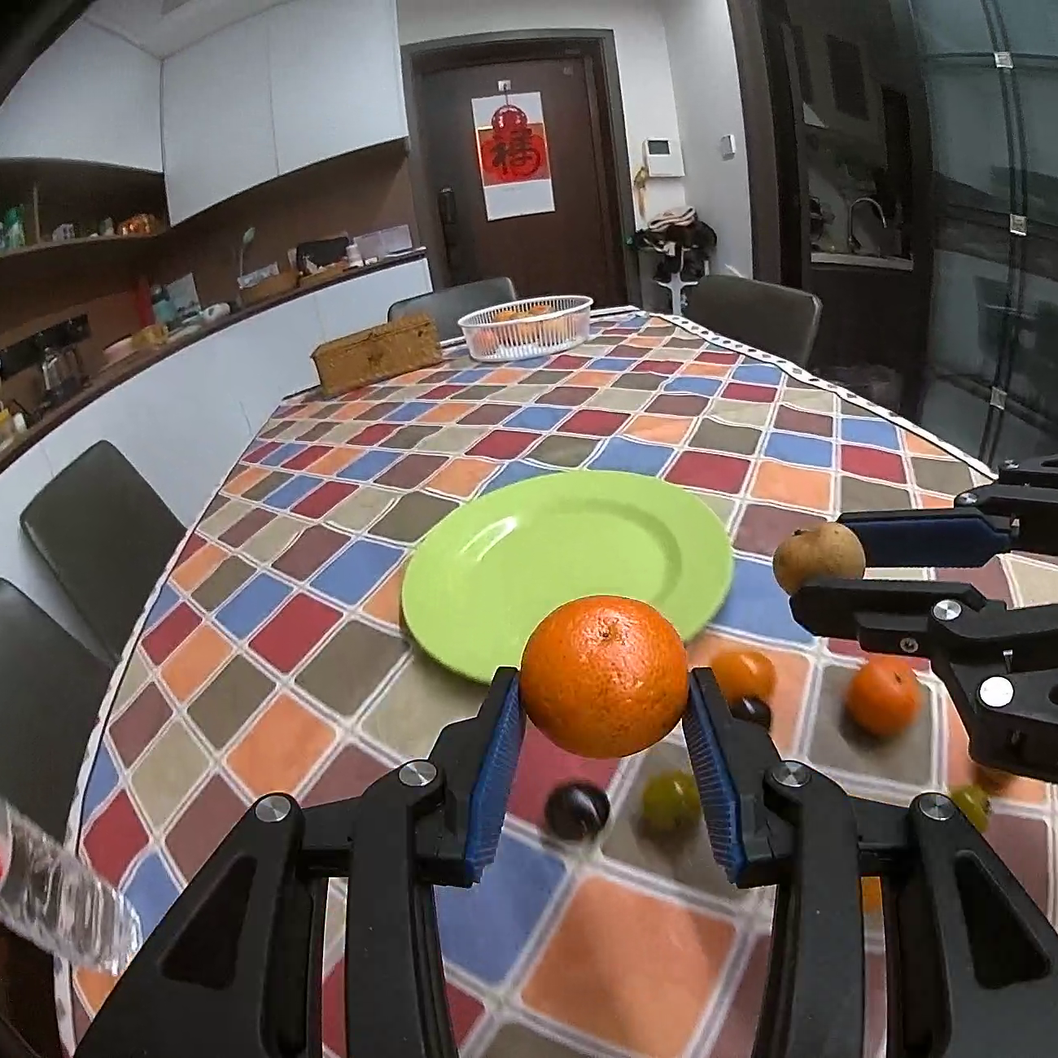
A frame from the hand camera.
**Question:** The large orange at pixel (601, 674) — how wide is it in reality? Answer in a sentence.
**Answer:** The large orange at pixel (601, 674) measures 4 cm across.

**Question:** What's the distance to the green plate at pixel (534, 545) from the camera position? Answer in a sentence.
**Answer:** The camera depth at the green plate at pixel (534, 545) is 36 cm.

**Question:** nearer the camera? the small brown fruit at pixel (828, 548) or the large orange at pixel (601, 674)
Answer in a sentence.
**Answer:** Between the large orange at pixel (601, 674) and the small brown fruit at pixel (828, 548), the nearer to the camera turns out to be the large orange.

